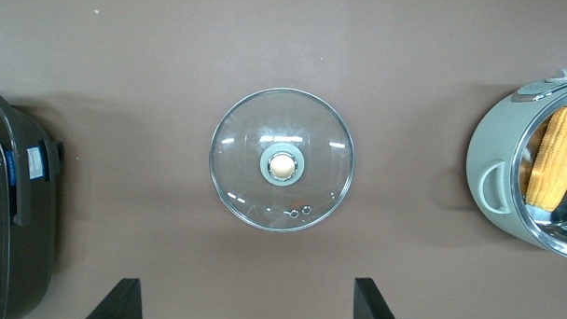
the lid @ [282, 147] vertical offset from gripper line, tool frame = 29mm up.
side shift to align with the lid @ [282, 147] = 26mm right.
